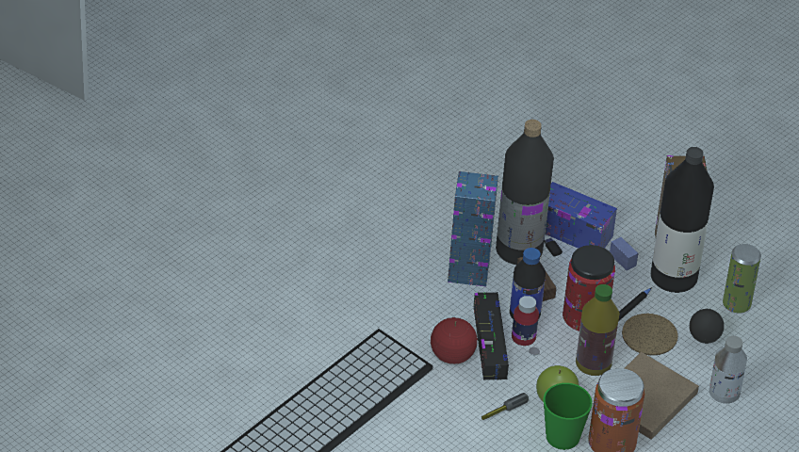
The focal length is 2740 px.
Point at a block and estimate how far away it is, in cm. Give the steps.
Pixel: (624, 253)
Edge pixels: (611, 241), (635, 265)
Span in pixels = √((635 - 611)² + (265 - 241)²) = 34 px
Physical span ≈ 6.2 cm
Depth = focal length · physical span / span in pixels = 2740 · 6.2 / 34 = 499.6 cm
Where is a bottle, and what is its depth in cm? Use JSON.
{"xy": [525, 321], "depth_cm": 486.3}
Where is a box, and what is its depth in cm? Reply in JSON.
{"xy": [490, 336], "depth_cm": 486.6}
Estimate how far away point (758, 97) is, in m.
5.418
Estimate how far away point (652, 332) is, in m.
4.939
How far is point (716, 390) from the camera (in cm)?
481.7
